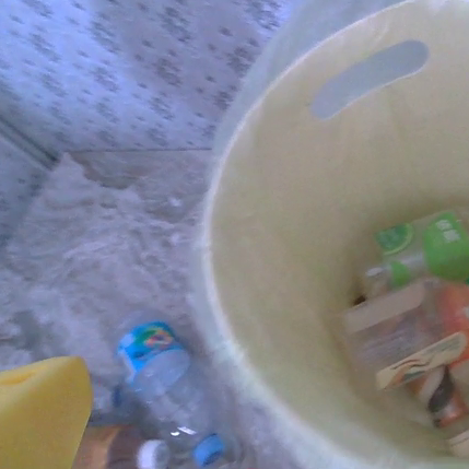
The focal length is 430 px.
Query: Say someone nudges the blue-labelled bottle at (160, 360) straight away from the middle of the picture. Would it slide right or left?
Result: Left.
Query: To push the blue-labelled bottle at (160, 360) toward the green-labelled bottle at (438, 245), should I put my hand on the right or left side of the blue-labelled bottle at (160, 360), as seen from the camera?
Result: Left.
Query: Scanning the photo bottom row first and moving up, which gets encountered earlier, the green-labelled bottle at (438, 245) or the blue-labelled bottle at (160, 360)?
Result: The blue-labelled bottle.
